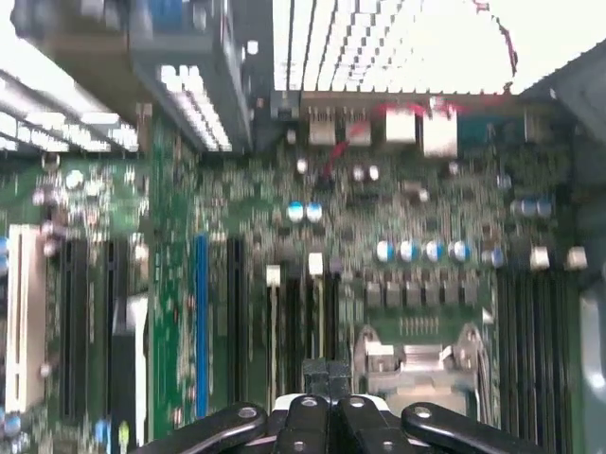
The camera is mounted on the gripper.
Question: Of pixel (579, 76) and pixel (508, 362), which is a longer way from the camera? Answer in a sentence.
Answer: Of pixel (579, 76) and pixel (508, 362), the one with the larger depth is pixel (508, 362).

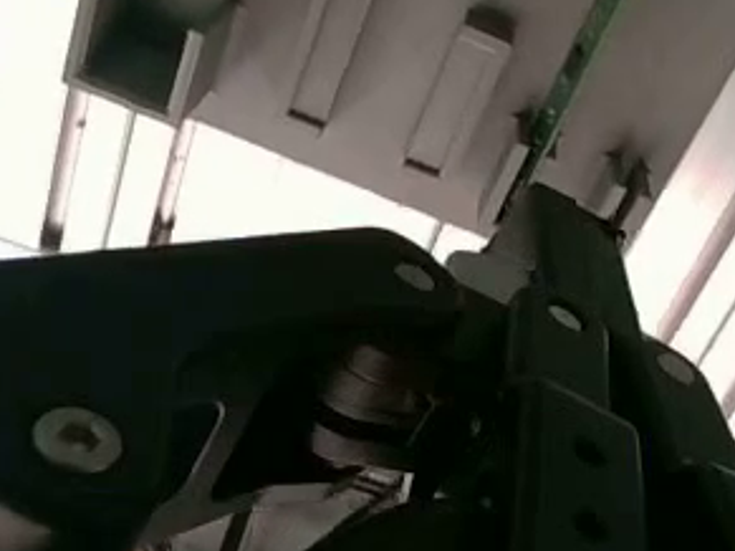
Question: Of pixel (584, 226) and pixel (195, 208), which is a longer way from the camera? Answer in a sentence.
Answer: Of pixel (584, 226) and pixel (195, 208), the one with the larger depth is pixel (195, 208).

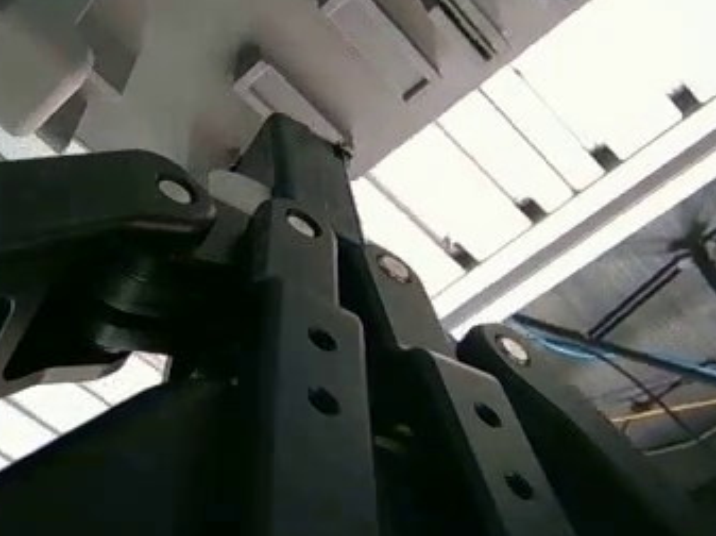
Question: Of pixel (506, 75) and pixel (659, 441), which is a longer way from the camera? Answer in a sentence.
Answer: Of pixel (506, 75) and pixel (659, 441), the one with the larger depth is pixel (659, 441).

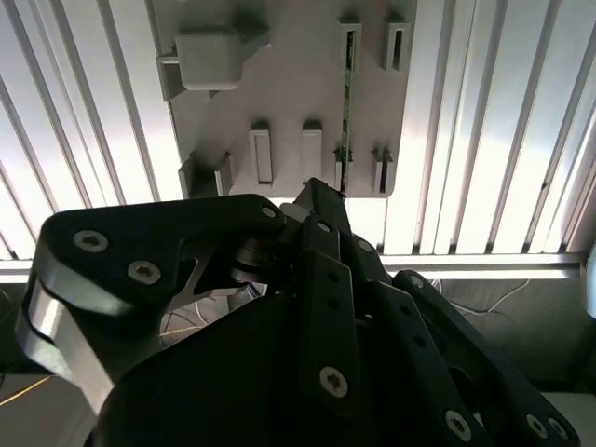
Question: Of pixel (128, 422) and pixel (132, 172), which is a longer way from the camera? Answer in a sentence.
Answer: Of pixel (128, 422) and pixel (132, 172), the one with the larger depth is pixel (132, 172).

